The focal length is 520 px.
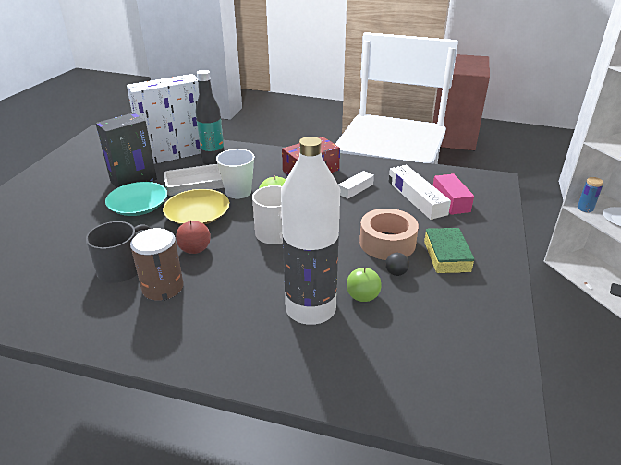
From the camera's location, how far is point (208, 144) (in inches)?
51.00

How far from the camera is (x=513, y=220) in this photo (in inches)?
44.03

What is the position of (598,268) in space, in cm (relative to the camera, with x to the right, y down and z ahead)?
(126.6, 16.0, 231.4)

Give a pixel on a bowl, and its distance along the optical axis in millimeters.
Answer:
[196, 206], 1160 millimeters

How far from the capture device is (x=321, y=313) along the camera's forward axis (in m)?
0.854

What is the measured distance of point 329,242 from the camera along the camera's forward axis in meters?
0.779

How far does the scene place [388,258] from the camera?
0.953 metres

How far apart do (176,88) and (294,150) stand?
328 millimetres

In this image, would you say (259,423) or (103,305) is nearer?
(103,305)

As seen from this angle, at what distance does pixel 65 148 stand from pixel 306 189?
0.974m

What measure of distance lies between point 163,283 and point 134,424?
1.001 metres

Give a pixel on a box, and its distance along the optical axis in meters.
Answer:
(420, 192), 1.139 meters

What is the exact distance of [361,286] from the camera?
87.5 centimetres

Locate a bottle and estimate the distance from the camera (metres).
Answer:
[310,236], 0.761 metres

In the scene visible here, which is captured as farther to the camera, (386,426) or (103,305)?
(103,305)

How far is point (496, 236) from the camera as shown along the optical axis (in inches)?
42.07

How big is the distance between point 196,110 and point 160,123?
0.103m

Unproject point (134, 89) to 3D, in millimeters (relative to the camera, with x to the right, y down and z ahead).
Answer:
(-419, -340, 1228)

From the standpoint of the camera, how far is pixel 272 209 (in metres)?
1.001

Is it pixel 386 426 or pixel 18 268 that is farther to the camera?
pixel 18 268
